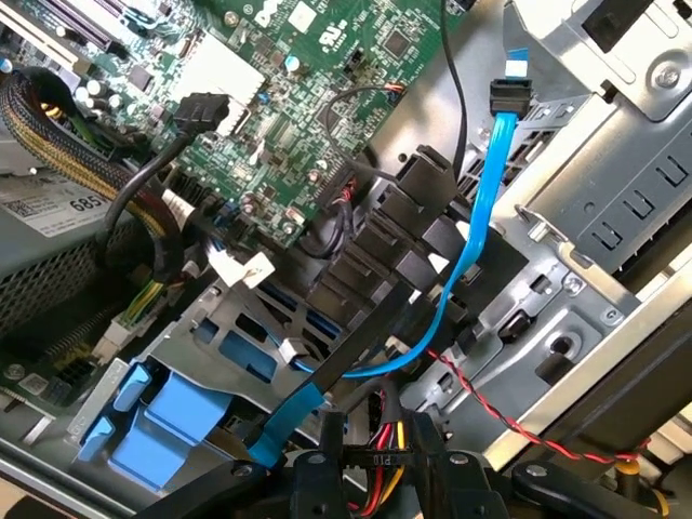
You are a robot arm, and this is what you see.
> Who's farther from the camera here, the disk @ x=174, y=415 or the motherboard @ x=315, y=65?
The motherboard.
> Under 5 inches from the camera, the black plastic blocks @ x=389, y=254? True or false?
False
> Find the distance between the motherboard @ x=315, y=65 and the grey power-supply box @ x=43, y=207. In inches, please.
6.6 inches
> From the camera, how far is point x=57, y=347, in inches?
Approximately 8.1 inches.
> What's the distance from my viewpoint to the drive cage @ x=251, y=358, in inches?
Somewhere near 8.3 inches.
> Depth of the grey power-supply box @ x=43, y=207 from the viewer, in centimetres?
That's 19.9 centimetres.
